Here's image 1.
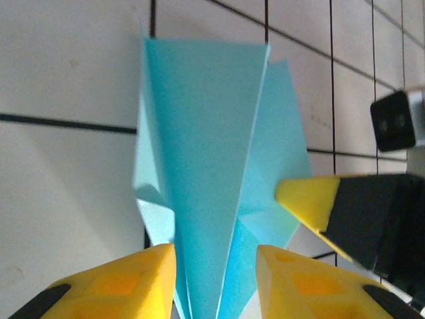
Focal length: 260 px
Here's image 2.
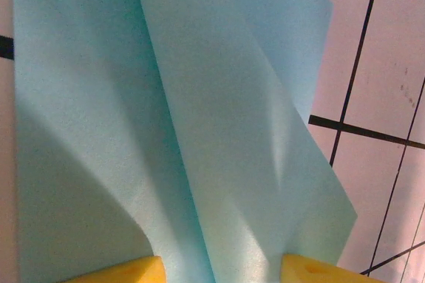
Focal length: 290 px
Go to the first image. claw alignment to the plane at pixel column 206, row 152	0 centimetres to the left, then 2 centimetres up.
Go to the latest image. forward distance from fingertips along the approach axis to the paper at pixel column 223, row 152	1 centimetre.
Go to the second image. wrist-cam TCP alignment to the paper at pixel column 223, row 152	0 centimetres to the right, then 4 centimetres up.
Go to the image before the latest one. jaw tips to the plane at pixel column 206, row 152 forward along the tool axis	5 centimetres.
